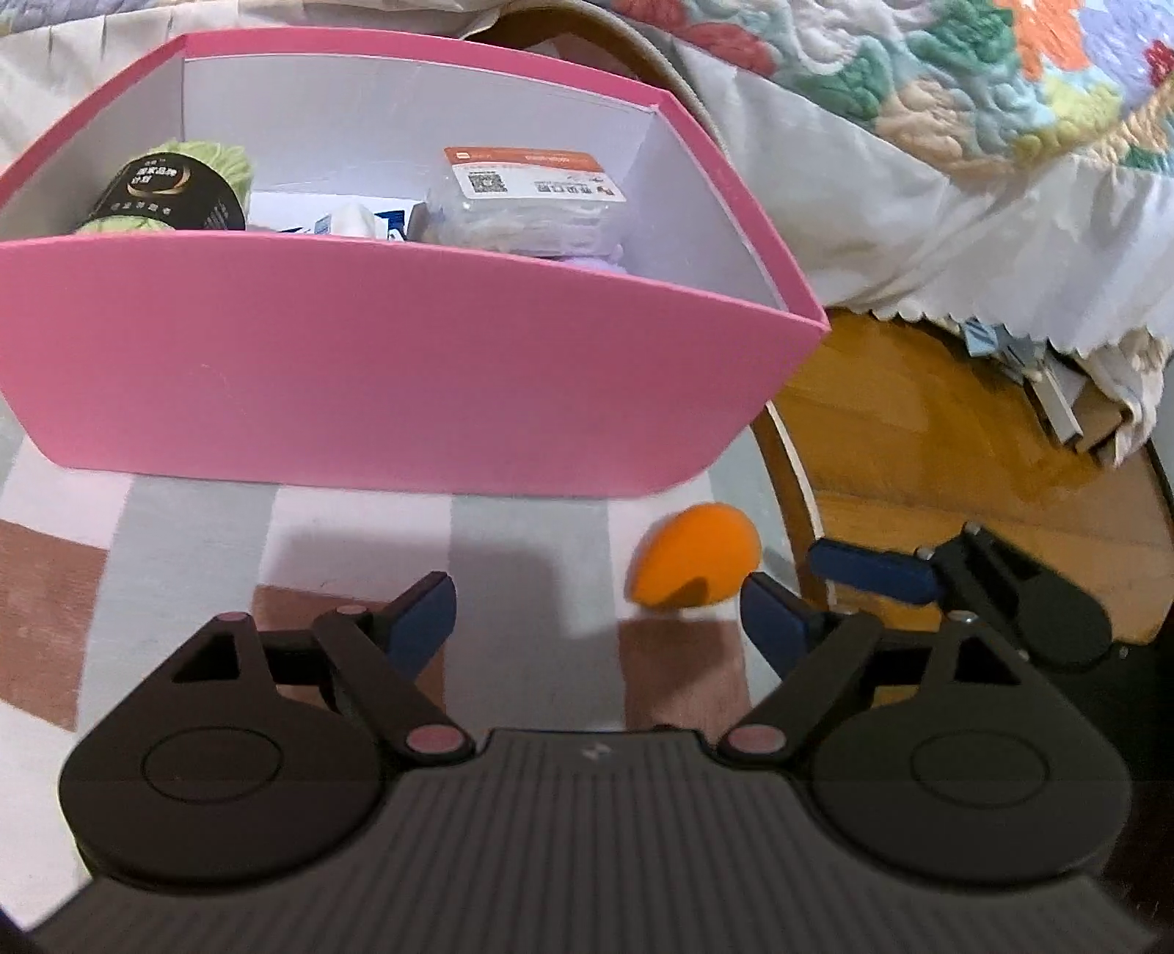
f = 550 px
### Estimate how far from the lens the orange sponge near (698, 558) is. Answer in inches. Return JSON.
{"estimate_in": 7.6}

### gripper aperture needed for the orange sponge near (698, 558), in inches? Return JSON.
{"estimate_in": 1.9}

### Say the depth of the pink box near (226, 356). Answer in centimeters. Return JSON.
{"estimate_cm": 12.2}

